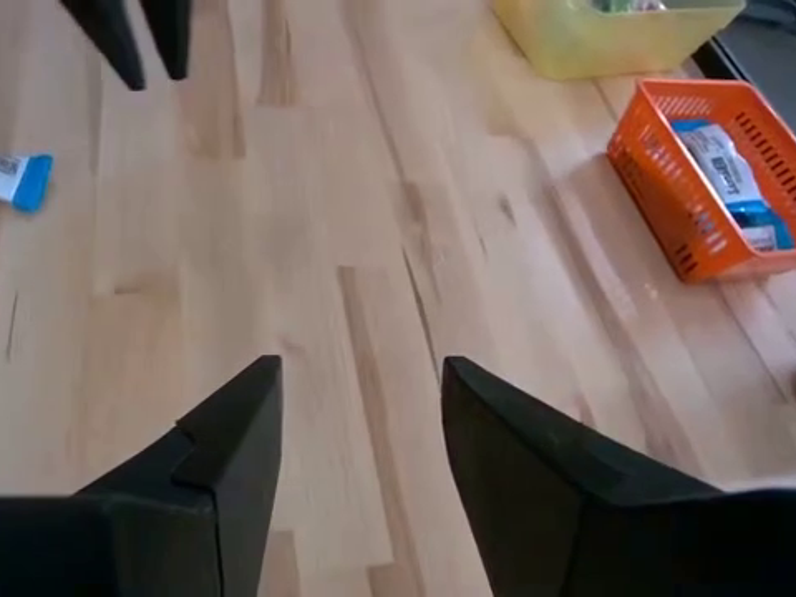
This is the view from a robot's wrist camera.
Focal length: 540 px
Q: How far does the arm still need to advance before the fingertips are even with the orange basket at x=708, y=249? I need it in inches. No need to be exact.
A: Around 9 in forward.
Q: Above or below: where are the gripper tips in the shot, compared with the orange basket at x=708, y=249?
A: In the shot, the gripper tips are below the orange basket at x=708, y=249.
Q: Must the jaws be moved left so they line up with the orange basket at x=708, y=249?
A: No.
